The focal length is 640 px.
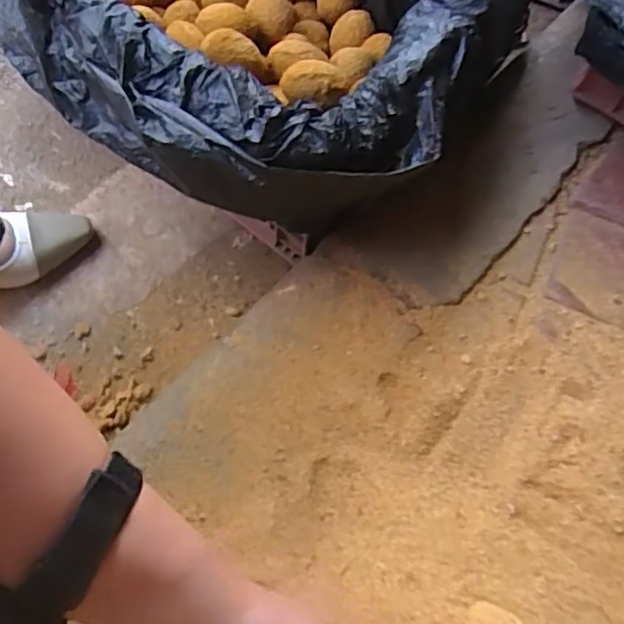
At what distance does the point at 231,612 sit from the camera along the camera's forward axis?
13.33 inches

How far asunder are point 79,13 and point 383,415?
0.431 metres

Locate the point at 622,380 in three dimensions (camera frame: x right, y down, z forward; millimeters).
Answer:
(247, 48, 568)

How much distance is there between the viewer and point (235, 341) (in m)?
0.579

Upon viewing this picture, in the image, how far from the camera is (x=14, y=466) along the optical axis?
0.290 m

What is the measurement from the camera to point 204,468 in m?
0.532

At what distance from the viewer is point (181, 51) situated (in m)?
0.501

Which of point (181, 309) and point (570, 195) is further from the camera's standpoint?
point (181, 309)

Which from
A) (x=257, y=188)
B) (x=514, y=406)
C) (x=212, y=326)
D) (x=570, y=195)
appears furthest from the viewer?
(x=212, y=326)

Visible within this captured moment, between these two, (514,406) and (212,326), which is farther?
(212,326)

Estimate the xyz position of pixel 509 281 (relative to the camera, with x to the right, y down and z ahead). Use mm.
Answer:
(173, -33, 597)

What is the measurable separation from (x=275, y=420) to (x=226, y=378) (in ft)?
0.175

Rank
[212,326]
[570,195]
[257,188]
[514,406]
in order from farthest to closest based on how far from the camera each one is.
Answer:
[212,326] → [570,195] → [514,406] → [257,188]

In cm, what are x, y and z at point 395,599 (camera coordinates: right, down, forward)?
(5.2, 18.3, 48.3)

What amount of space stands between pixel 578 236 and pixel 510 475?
225 millimetres

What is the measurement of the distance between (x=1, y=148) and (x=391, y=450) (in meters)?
0.576

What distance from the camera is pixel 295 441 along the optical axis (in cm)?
54.2

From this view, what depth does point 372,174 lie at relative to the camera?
48.4 centimetres

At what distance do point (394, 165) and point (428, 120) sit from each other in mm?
51

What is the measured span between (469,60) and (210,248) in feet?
1.133

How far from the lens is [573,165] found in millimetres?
638

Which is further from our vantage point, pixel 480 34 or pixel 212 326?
pixel 212 326

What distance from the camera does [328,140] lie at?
473mm
